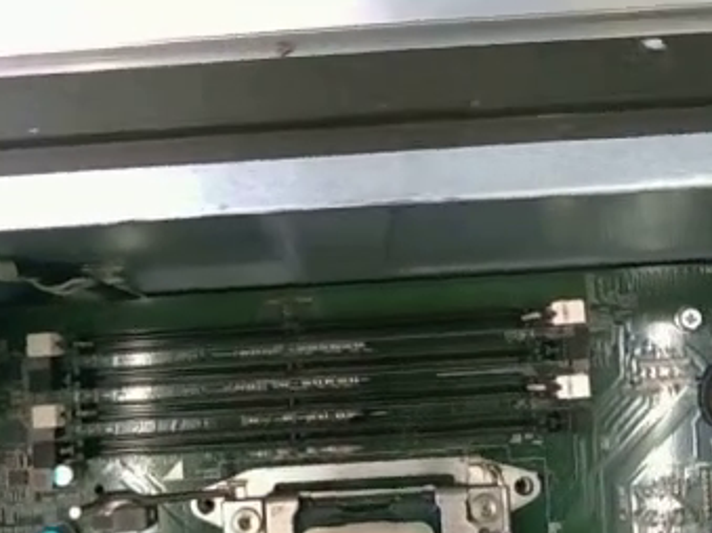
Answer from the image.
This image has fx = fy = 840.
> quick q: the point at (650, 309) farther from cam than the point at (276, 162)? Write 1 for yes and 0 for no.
1
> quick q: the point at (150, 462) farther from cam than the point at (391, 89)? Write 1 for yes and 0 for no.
1
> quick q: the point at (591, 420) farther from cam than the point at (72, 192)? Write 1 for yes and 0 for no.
1
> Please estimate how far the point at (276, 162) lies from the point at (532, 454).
Around 168 mm.
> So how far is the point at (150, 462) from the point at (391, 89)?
Around 173 mm.
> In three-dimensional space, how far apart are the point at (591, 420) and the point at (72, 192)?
Around 185 mm.
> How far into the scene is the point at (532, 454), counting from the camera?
Around 243 mm.
